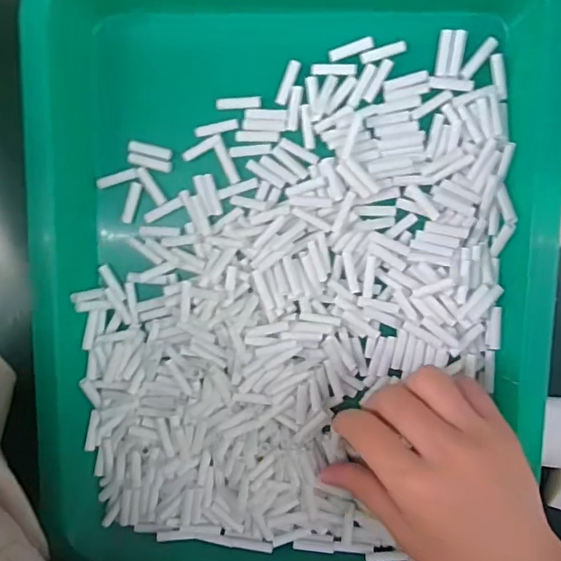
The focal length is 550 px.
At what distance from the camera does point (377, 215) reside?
28.8cm

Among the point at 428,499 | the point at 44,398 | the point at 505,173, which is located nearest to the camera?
the point at 428,499

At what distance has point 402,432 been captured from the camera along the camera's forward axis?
24.6 cm

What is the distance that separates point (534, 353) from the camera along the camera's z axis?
26.2 cm

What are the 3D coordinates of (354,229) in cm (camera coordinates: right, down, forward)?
(4.0, -2.7, 28.8)

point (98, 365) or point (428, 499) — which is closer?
point (428, 499)

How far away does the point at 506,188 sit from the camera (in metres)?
0.270

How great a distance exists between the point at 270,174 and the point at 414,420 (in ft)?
0.479

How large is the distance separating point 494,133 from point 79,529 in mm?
304

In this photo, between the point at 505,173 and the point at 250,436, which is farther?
the point at 250,436

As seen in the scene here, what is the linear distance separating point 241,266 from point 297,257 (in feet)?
0.100

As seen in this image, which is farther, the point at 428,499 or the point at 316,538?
the point at 316,538

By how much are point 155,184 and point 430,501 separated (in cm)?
21.3

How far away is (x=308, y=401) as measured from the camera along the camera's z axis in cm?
29.4

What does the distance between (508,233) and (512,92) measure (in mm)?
71

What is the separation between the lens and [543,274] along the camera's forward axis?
0.256 m

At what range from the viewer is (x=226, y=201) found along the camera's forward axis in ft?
0.985

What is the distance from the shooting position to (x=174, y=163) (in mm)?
307

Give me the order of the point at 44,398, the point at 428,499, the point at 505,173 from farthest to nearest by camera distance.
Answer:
the point at 44,398 → the point at 505,173 → the point at 428,499

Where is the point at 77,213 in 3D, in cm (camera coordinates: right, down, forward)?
(-10.7, -3.5, 30.0)

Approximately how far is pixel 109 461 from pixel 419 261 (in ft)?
0.690

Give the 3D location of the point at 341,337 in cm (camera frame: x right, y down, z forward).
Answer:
(3.4, 3.1, 29.3)

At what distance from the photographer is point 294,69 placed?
11.34 inches
